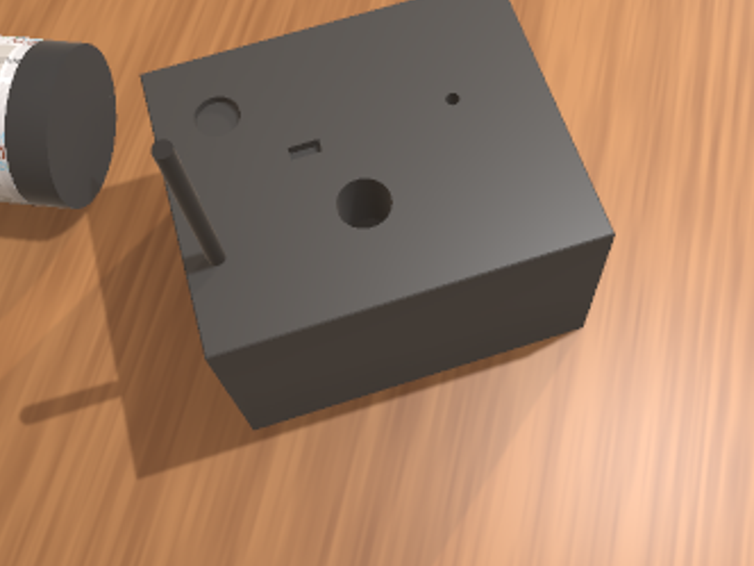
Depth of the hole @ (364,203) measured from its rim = 27mm
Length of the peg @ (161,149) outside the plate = 62mm
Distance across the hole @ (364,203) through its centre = 17mm
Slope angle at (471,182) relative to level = 0 degrees
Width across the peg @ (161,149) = 5mm
